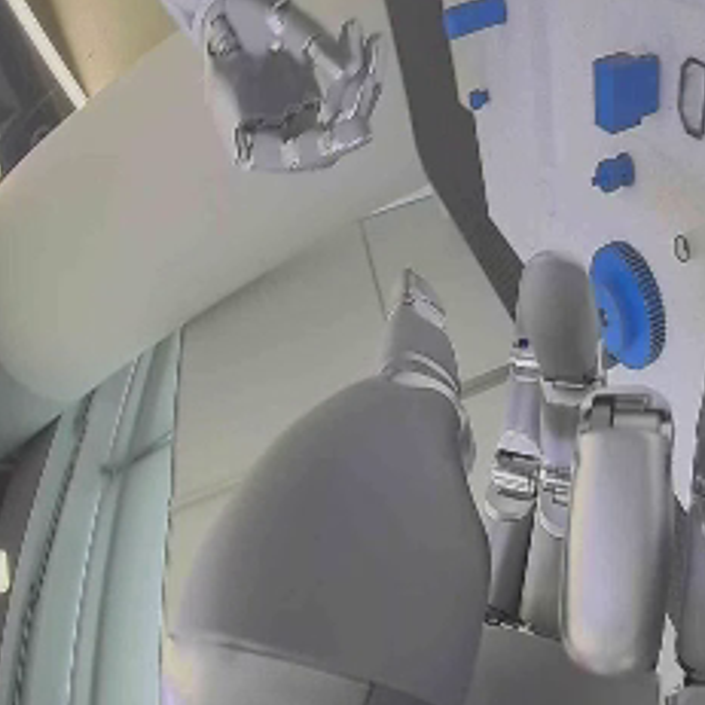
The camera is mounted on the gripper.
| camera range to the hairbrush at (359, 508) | Hairbrush not visible. |
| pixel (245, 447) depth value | 1303 millimetres. |
